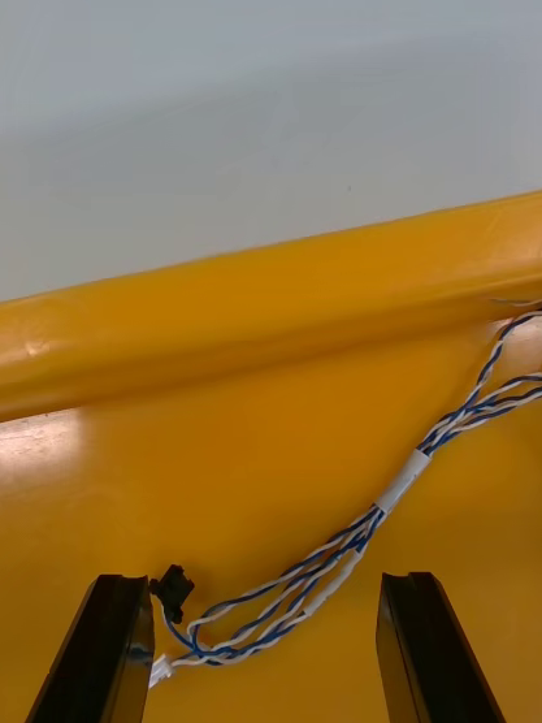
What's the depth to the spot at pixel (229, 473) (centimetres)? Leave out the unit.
15.1
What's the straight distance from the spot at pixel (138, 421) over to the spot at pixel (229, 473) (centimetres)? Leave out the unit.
3.1
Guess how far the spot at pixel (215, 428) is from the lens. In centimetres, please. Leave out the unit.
15.2
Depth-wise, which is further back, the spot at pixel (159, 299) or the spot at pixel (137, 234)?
spot at pixel (137, 234)
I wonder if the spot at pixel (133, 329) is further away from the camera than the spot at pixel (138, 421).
No.
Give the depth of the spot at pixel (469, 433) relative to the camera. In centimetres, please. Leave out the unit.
15.1
